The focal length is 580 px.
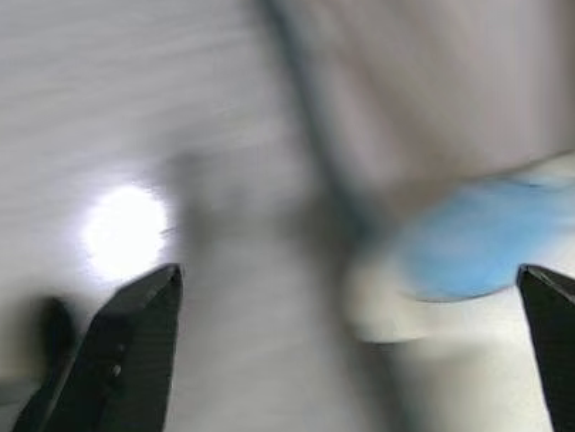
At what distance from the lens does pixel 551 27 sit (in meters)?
0.23

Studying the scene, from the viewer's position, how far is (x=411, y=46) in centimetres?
26.1

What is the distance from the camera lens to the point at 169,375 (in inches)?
4.09

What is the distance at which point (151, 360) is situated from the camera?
0.09m

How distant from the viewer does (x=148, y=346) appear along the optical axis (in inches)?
3.59

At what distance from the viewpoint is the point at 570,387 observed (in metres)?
0.09

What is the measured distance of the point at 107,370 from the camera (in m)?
0.08

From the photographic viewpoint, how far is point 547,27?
227 mm
